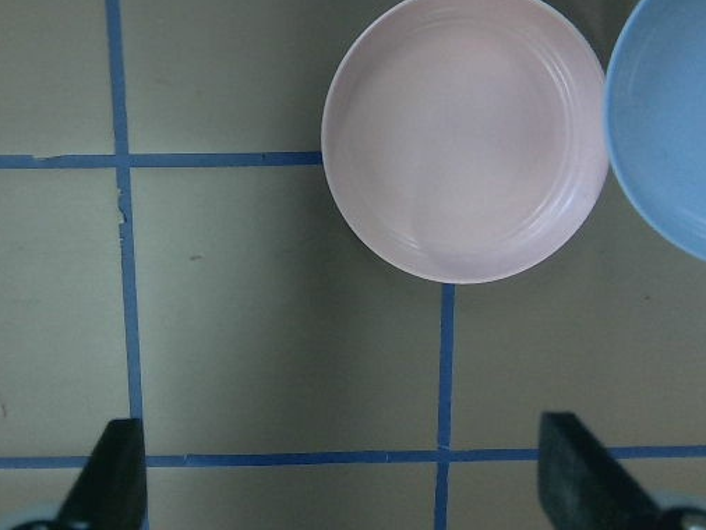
(1) Are my fingertips within 70 cm of the light blue plate at (669, 69)?
Solution: Yes.
(2) 17 cm forward along the gripper axis — would that still leave it short of the pale pink plate at (465, 145)?
Solution: Yes.
(3) Is the pale pink plate at (465, 145) positioned to the left or right of the gripper in this frame?
Solution: Right.
